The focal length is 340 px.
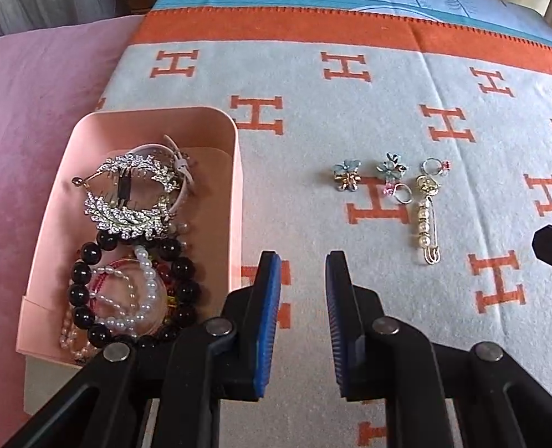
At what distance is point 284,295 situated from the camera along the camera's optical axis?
213 millimetres

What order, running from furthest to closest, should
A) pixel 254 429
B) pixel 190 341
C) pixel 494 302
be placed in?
pixel 494 302
pixel 254 429
pixel 190 341

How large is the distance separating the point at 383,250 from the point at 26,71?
720 mm

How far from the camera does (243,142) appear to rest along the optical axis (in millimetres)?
264

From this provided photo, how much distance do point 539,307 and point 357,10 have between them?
385mm

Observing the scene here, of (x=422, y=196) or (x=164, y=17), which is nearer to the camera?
(x=422, y=196)

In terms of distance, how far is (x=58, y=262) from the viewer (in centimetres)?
19.8

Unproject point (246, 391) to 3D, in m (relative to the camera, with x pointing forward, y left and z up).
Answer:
(0.075, 0.008, -0.040)

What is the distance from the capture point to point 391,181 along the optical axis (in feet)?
0.80

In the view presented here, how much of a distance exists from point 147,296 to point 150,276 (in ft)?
0.04

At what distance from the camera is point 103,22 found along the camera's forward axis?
55.3 cm

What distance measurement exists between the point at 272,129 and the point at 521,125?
25.6cm

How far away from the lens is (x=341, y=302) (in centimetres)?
9.4

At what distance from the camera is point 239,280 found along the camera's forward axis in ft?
0.68

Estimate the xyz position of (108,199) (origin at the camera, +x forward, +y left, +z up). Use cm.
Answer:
(21.4, 11.5, 1.3)

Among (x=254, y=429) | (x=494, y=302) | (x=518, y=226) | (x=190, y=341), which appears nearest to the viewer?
(x=190, y=341)

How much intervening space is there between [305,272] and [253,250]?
37mm

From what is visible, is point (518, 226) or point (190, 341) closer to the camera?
point (190, 341)

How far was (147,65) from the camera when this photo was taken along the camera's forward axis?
12.15 inches

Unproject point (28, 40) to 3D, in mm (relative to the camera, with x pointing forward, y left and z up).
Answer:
(552, 597, 388)

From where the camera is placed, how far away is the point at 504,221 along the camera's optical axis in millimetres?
229

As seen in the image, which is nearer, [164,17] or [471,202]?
[471,202]

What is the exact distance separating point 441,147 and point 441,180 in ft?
0.12
